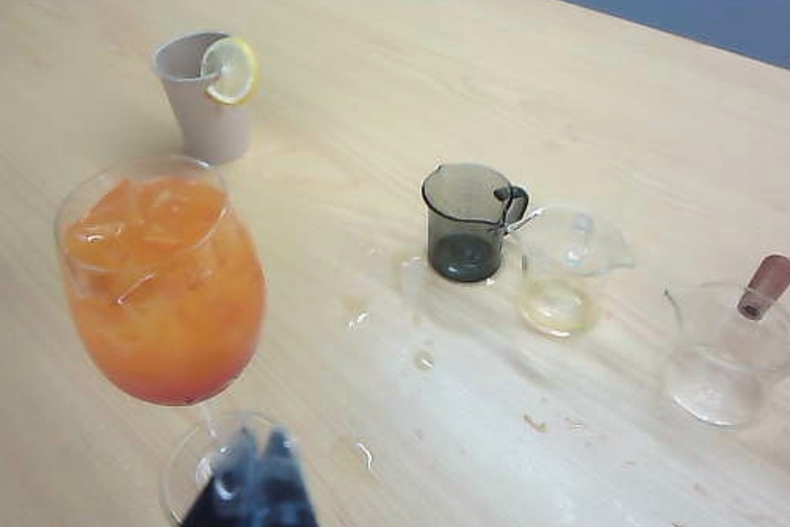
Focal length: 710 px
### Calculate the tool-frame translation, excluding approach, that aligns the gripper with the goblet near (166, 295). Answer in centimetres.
5.1 centimetres to the left / 8.8 centimetres down

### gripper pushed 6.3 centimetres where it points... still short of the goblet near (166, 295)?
Yes

